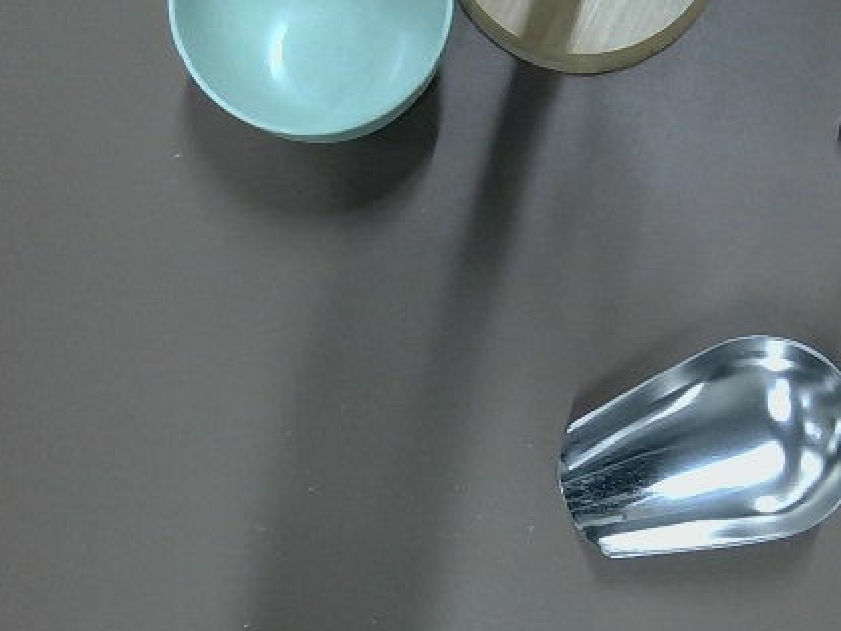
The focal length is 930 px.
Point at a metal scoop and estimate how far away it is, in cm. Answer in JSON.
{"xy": [733, 450], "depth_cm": 45.9}
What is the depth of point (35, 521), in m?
0.476
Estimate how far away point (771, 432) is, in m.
0.459
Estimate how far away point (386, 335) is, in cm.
48.4
